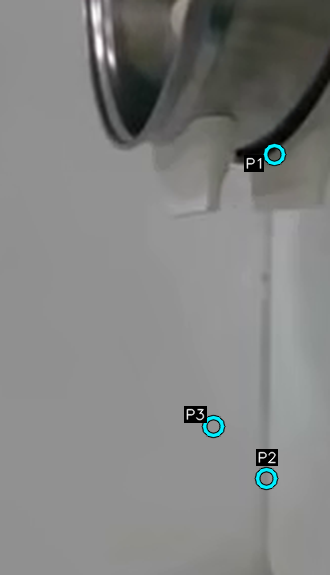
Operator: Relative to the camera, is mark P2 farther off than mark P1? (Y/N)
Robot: Y
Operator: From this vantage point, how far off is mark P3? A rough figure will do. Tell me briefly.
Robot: Roughly 702 mm from the viewpoint.
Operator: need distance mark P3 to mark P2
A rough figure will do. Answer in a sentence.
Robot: My estimate is 89 mm.
